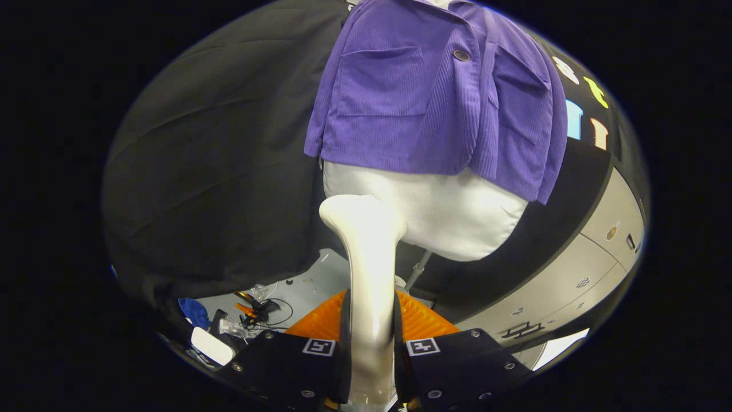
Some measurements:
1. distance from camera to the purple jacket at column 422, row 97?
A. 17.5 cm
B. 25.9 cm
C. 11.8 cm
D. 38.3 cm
A. 17.5 cm
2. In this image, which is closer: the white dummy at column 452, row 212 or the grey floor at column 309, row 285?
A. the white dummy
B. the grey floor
A. the white dummy
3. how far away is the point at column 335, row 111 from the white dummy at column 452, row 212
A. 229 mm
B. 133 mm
A. 229 mm
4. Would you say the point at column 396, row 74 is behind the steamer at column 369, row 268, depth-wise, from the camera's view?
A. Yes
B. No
A. Yes
